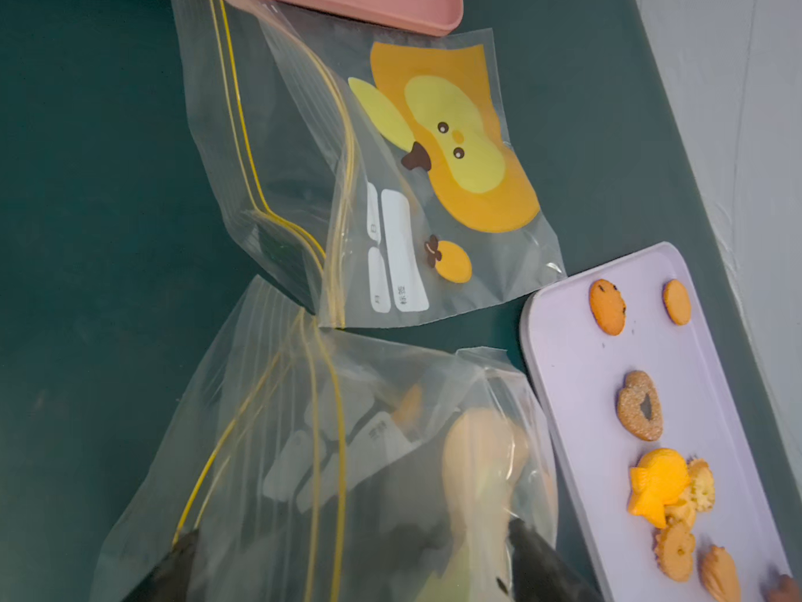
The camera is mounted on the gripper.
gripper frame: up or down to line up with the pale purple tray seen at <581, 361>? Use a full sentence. To aim directly at the pale purple tray seen at <581, 361>, the end effector must shift, in its own frame, down.
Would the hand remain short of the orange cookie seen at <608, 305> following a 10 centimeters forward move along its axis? yep
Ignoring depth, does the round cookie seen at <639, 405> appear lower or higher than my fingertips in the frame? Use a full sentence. The round cookie seen at <639, 405> is higher in the frame.
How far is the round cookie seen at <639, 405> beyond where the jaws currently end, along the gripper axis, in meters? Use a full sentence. In the gripper's forward direction, the gap from the tips to the round cookie seen at <639, 405> measures 0.197 meters.
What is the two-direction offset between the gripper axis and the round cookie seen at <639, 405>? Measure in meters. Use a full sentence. Aligning the claw with the round cookie seen at <639, 405> in the gripper's frame takes 0.225 meters to the right and 0.102 meters down.
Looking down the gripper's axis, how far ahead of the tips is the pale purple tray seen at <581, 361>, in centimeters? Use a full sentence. In the gripper's forward direction, the gap from the tips to the pale purple tray seen at <581, 361> measures 19.4 centimeters.
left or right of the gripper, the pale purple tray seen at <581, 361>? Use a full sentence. Relative to the end effector, the pale purple tray seen at <581, 361> falls on the right.
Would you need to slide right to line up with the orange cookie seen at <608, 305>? yep
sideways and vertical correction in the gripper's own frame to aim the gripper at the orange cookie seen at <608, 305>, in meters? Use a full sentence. The in-plane displacement from the gripper axis to the orange cookie seen at <608, 305> amounts to 0.202 meters to the right and 0.037 meters down.
